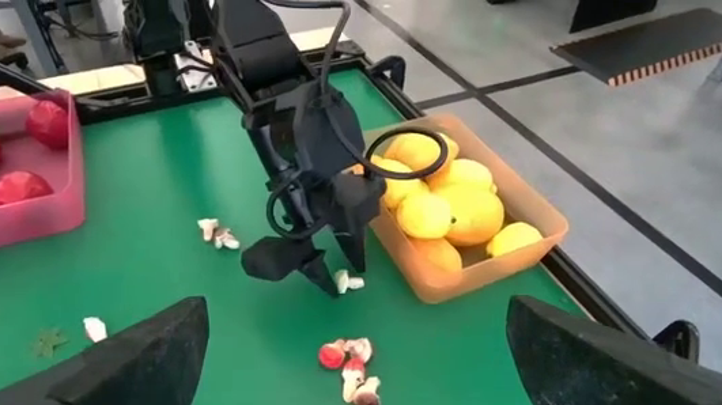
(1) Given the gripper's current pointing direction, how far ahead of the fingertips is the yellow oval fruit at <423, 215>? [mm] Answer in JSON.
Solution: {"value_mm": 365}
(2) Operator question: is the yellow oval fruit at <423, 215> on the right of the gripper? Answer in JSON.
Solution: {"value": true}
